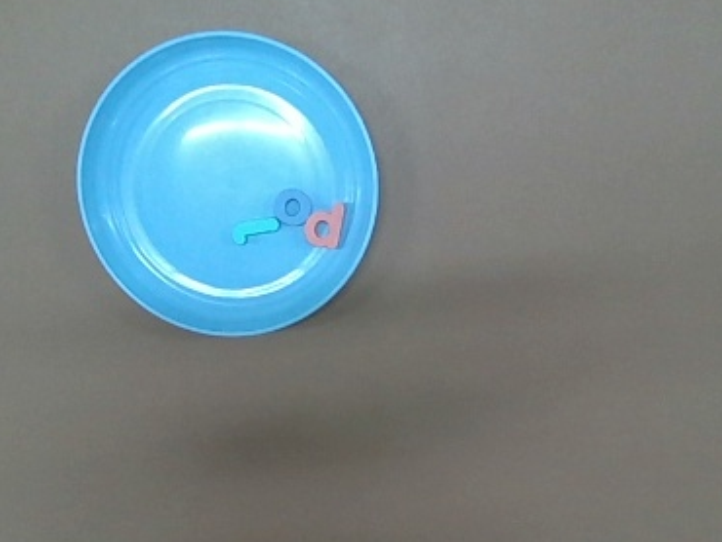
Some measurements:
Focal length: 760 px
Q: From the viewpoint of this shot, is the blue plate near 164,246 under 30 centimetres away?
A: no
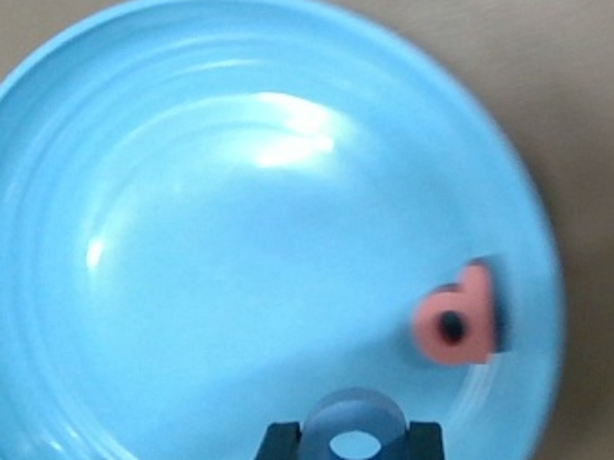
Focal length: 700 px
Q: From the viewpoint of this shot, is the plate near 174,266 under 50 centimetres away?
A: yes
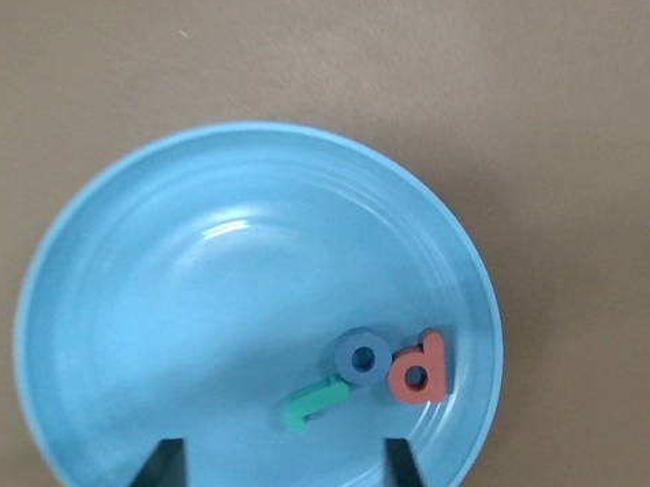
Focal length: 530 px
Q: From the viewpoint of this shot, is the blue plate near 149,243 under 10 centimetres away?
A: no
